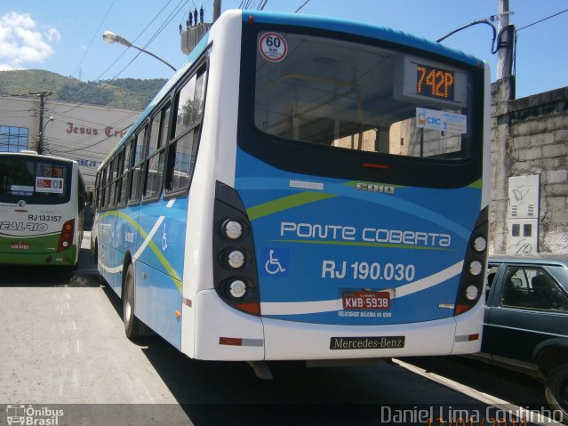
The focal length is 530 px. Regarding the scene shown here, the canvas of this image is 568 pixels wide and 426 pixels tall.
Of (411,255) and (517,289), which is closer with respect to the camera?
(411,255)

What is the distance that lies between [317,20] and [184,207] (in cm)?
182

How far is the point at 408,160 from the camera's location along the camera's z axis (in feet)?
14.6

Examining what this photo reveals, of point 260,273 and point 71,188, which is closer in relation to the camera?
point 260,273

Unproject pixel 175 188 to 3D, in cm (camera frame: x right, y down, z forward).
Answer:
(-97, -22, 480)

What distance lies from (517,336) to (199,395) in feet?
10.4

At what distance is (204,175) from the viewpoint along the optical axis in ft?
12.7

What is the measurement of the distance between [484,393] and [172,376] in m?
3.32

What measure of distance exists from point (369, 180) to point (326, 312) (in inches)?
43.0

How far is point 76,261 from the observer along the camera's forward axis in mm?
12871

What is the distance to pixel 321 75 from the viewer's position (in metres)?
4.25

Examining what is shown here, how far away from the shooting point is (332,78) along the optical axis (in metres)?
4.30

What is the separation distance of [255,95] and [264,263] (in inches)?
49.4

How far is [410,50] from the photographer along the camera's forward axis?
4.45m

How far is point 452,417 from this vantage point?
4814mm

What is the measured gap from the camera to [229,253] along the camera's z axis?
3773 mm

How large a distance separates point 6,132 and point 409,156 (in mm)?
49353

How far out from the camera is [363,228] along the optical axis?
417 centimetres

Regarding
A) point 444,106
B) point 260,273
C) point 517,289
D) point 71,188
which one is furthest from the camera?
point 71,188

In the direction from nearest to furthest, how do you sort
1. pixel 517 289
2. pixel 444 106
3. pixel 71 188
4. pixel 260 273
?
1. pixel 260 273
2. pixel 444 106
3. pixel 517 289
4. pixel 71 188

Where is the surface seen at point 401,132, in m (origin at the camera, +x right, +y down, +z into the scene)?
(1.00, -0.68, 4.55)

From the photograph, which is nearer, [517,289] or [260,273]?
[260,273]

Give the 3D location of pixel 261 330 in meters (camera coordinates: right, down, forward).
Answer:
(-0.16, 0.83, 3.78)
